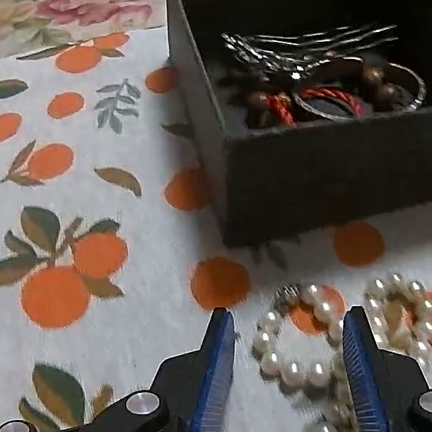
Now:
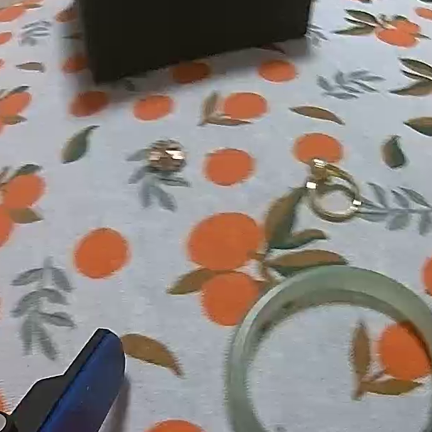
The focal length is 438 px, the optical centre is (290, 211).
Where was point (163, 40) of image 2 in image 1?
[331, 200]
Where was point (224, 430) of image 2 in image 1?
out of view
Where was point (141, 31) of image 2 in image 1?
[308, 193]
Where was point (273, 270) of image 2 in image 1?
out of view
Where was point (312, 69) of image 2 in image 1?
out of view
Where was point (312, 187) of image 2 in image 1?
out of view
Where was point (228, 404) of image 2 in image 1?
out of view
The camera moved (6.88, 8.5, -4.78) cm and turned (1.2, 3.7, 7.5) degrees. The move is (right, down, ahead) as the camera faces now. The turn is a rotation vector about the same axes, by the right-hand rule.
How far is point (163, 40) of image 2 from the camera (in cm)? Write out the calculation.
Match in image 1: (331, 200)
Lens distortion: too large to triangulate
Depth ≈ 20.3 cm
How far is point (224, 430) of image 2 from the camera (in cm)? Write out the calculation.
Match in image 1: out of view, so can't triangulate
Depth ≈ 11.3 cm
